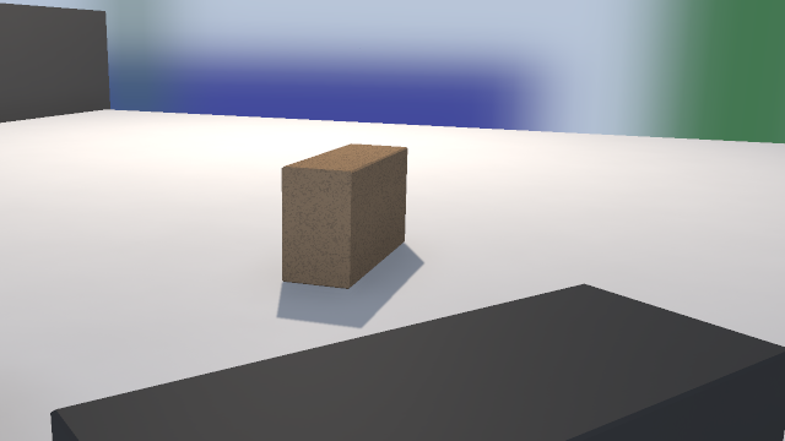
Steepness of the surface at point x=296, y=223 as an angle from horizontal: 90°
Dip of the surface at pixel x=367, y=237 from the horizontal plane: 90°
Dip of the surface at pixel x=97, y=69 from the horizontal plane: 90°
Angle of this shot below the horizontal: 12°
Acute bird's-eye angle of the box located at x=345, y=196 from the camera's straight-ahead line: 16°
